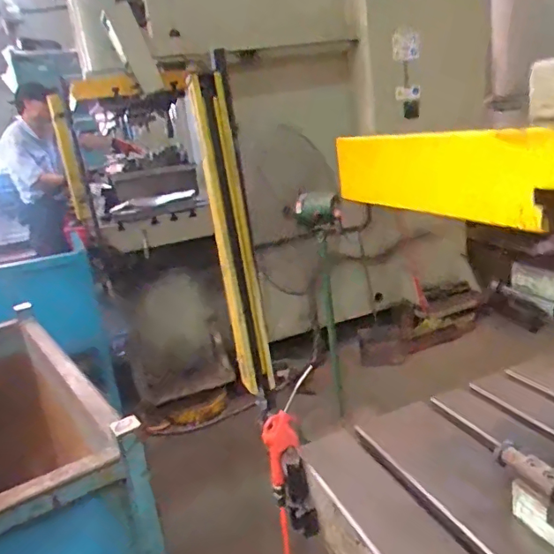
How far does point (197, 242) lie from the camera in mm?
2320

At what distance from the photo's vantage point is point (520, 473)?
0.72 metres

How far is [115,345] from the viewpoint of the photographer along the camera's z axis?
7.402ft

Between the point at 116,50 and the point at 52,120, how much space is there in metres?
0.40

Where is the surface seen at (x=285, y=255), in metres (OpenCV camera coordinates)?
(0.039, -0.100, 2.389)

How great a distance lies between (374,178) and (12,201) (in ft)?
7.25

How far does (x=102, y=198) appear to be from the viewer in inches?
83.44

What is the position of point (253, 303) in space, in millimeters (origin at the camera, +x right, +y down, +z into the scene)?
(-41, 46, 917)

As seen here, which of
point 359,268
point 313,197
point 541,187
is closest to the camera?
point 541,187

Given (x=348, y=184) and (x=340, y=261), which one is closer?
(x=348, y=184)

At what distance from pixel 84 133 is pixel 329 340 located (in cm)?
149.5

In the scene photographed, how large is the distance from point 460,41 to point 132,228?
1746 mm

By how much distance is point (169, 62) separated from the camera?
2171 mm

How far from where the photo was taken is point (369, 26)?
7.698ft

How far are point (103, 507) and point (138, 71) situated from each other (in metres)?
1.62

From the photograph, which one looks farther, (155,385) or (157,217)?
(155,385)

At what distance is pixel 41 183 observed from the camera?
6.658 feet

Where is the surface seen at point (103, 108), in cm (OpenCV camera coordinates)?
(-73.4, -71.1, 219.5)

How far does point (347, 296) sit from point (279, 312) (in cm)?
38.8

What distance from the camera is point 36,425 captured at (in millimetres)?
1572

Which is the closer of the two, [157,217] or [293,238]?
[157,217]

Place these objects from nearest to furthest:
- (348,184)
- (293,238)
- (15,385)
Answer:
1. (348,184)
2. (15,385)
3. (293,238)

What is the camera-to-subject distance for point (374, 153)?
748mm
